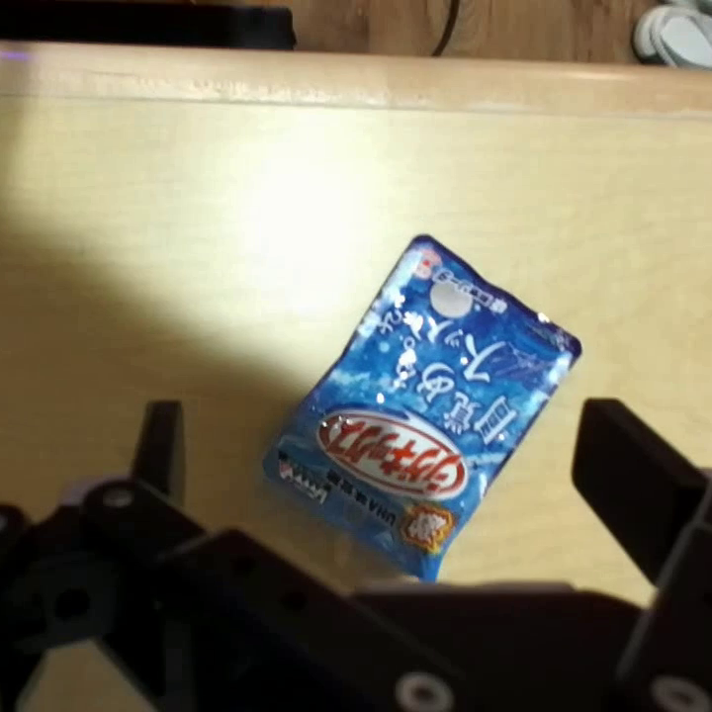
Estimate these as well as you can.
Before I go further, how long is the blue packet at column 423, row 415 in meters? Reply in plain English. Somewhere around 0.122 metres.
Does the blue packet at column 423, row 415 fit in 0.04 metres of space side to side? no
